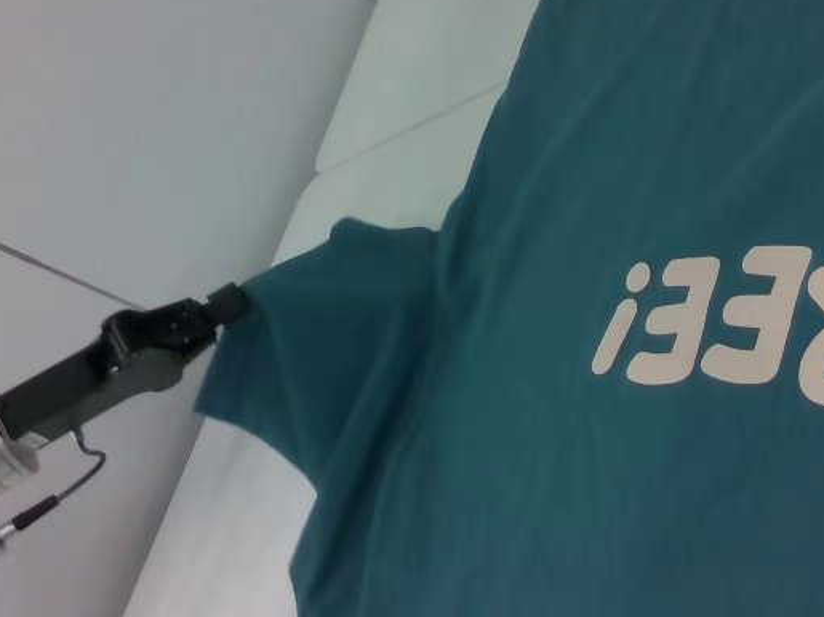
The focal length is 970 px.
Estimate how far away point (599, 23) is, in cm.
55.2
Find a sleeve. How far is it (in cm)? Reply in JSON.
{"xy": [324, 346], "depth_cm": 56.4}
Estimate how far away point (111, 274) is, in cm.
84.6
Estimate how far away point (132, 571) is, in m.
0.835
